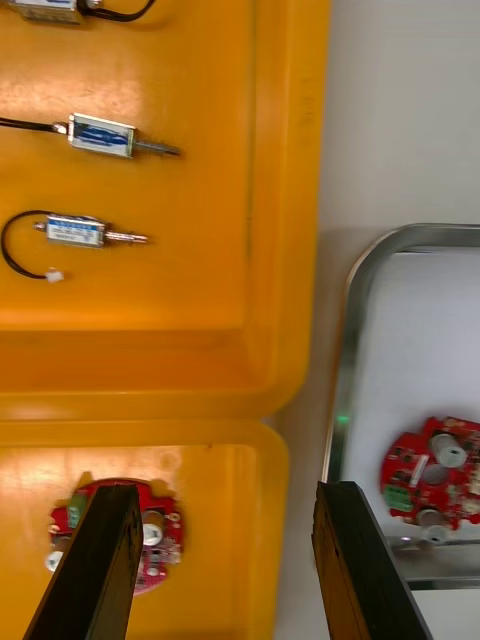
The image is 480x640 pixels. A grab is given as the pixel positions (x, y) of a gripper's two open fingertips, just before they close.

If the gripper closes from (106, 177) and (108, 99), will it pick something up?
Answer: Yes

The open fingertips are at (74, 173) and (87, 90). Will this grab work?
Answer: Yes

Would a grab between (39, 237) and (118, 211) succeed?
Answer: Yes

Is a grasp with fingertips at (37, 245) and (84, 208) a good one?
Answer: No

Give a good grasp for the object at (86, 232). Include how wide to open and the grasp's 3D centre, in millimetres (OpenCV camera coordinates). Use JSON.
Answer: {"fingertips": [[79, 194], [81, 262]], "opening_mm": 37, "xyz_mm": [-82, -44, 214]}

